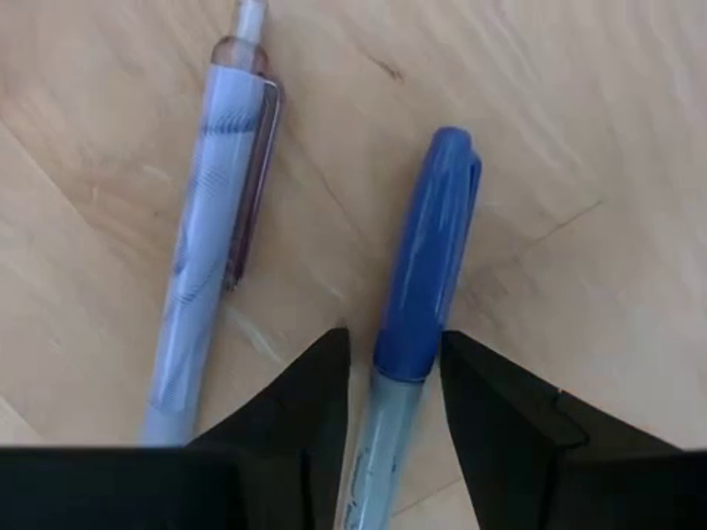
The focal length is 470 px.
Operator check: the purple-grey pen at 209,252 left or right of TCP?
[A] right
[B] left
[B]
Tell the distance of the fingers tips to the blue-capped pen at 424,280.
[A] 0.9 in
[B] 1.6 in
[A]
